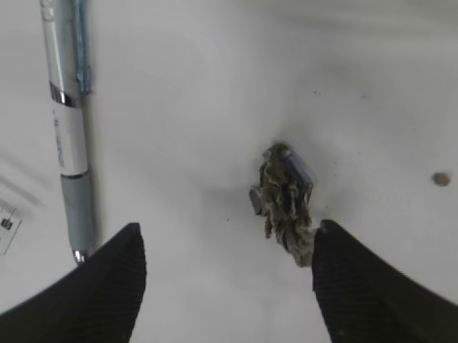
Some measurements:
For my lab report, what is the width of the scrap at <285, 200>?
Approximately 2.5 cm
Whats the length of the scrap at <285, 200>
Approximately 4.4 cm
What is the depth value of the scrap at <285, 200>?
Approximately 14.3 cm
